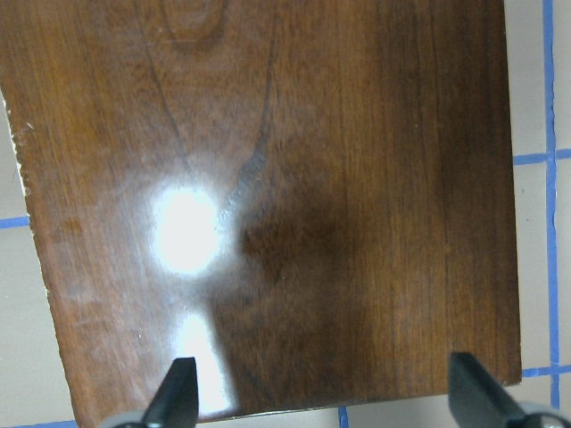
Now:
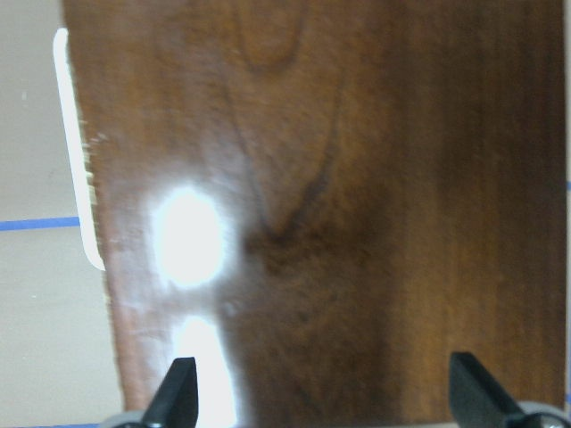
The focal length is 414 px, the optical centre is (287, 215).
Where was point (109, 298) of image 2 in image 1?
[49, 291]
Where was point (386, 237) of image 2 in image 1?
[328, 214]
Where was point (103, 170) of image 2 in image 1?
[33, 160]
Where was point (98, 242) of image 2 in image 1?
[33, 235]
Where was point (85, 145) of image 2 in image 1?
[13, 136]
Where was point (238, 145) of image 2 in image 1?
[170, 127]
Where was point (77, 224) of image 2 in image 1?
hidden
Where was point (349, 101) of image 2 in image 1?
[280, 75]
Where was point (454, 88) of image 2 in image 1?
[388, 56]
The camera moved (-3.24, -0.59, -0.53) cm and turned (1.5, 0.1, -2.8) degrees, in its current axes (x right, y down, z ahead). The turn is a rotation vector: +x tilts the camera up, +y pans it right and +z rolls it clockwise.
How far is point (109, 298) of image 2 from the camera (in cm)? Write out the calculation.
In image 1: (49, 291)
Lens distortion: small
Corrected for the turn = (49, 291) rotated by (-1.5, -0.1, 2.8) degrees = (43, 291)
Shift in x = 43 − 109 = -66 px
Pixels from centre = 43 − 287 = -244 px
Depth = (focal length × move right − pixels from centre × move ahead) / shift = (414 × (-3.24) − (-244) × (-0.53)) / (-66) = (-1341.36 − 129.32) / (-66) = -1470.68 / (-66) = 22.3 cm
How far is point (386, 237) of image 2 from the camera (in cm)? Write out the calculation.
In image 1: (328, 214)
Lens distortion: small
Corrected for the turn = (328, 214) rotated by (-1.5, -0.1, 2.8) degrees = (327, 227)
Shift in x = 327 − 386 = -59 px
Pixels from centre = 327 − 287 = 40 px
Depth = (focal length × move right − pixels from centre × move ahead) / shift = (414 × (-3.24) − 40 × (-0.53)) / (-59) = (-1341.36 − (-21.2)) / (-59) = -1320.16 / (-59) = 22.4 cm
